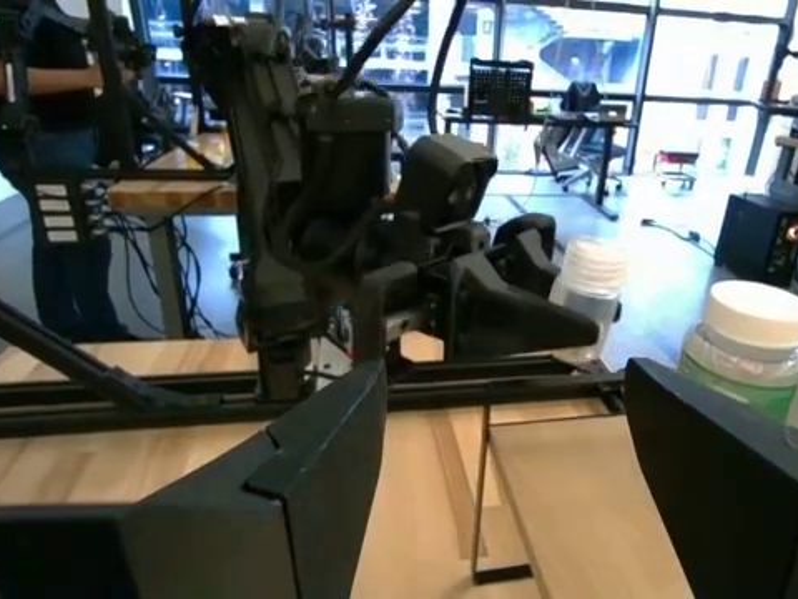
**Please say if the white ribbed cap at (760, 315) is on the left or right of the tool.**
Going by the photo, right.

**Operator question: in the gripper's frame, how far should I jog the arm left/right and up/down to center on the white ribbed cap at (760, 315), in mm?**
Go 134 mm to the right and 48 mm down.

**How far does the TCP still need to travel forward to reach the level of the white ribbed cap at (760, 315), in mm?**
149 mm or so.

